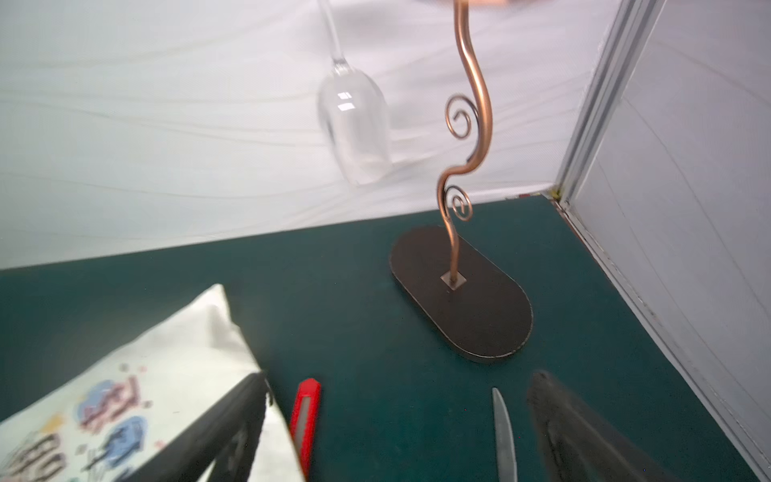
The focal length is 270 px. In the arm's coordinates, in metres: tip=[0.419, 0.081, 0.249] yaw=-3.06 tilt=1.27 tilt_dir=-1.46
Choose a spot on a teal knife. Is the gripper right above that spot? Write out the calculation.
Teal knife: pixel (504, 437)
Where the gripper would land: below the picture
Error right in the picture ~ 0.093 m
Error up in the picture ~ 0.035 m
Picture right, in the arm's axes = (cos(yaw), sin(yaw)) = (cos(-3.06), sin(-3.06)) = (-0.997, -0.082)
Picture up, in the arm's axes = (-sin(yaw), cos(yaw)) = (0.082, -0.997)
Move = error right * picture right + error up * picture up = 0.093 * (-0.997, -0.082) + 0.035 * (0.082, -0.997) = (-0.090, -0.043) m
New position = tip + move = (0.419, 0.081) + (-0.090, -0.043) = (0.329, 0.038) m
Length of the move = sqrt((-0.090)**2 + (-0.043)**2) = 0.100 m
Lined up (within 0.02 m)? 0.100 >= 0.02, so no
